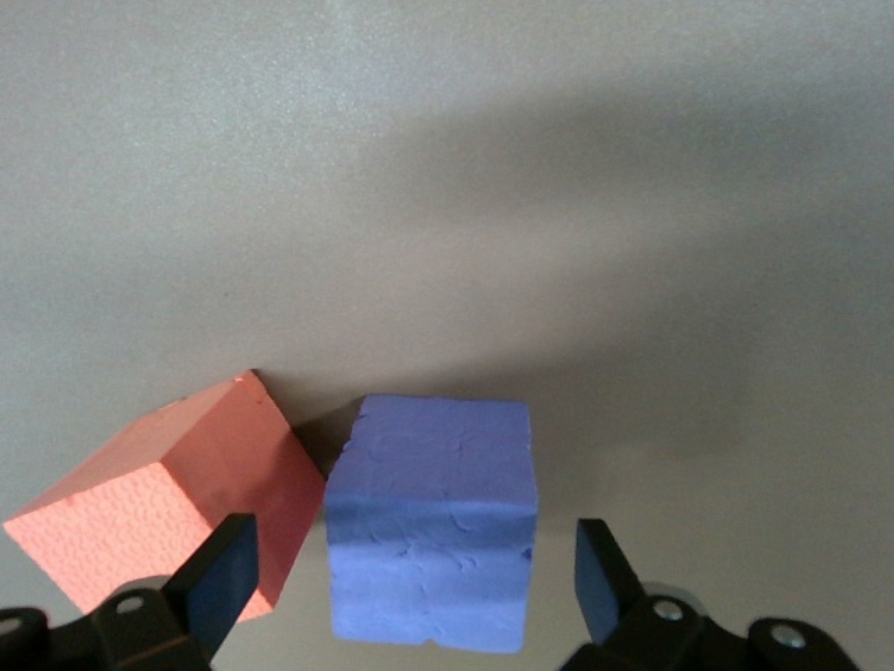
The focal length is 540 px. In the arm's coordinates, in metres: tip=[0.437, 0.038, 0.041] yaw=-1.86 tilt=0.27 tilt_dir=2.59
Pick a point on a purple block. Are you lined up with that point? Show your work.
Purple block: at (435, 520)
Spot straight below the gripper: (417, 546)
Gap right in the picture ≈ 0.007 m
Gap up in the picture ≈ 0.016 m
Picture right, in the arm's axes = (cos(yaw), sin(yaw)) = (cos(-1.86), sin(-1.86)) = (-0.285, -0.958)
Picture up, in the arm's axes = (-sin(yaw), cos(yaw)) = (0.958, -0.285)
Move = gap right * picture right + gap up * picture up = 0.007 * (-0.285, -0.958) + 0.016 * (0.958, -0.285) = (0.013, -0.011) m
Goal = tip + move = (0.437, 0.038) + (0.013, -0.011) = (0.450, 0.027) m
Distance to move = sqrt(0.013^2 + (-0.011)^2) = 0.017 m
Lined up (within 0.02 m)? 0.017 < 0.02, so yes
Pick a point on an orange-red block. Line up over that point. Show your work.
Orange-red block: at (175, 510)
Spot straight below the gripper: (417, 546)
Gap right in the picture ≈ -0.066 m
Gap up in the picture ≈ 0.020 m
Picture right, in the arm's axes = (cos(yaw), sin(yaw)) = (cos(-1.86), sin(-1.86)) = (-0.285, -0.958)
Picture up, in the arm's axes = (-sin(yaw), cos(yaw)) = (0.958, -0.285)
Move = gap right * picture right + gap up * picture up = -0.066 * (-0.285, -0.958) + 0.020 * (0.958, -0.285) = (0.038, 0.058) m
Goal = tip + move = (0.437, 0.038) + (0.038, 0.058) = (0.475, 0.096) m
Distance to move = sqrt(0.038^2 + 0.058^2) = 0.069 m
Lined up to begin with (within 0.02 m)? 0.069 >= 0.02, so no
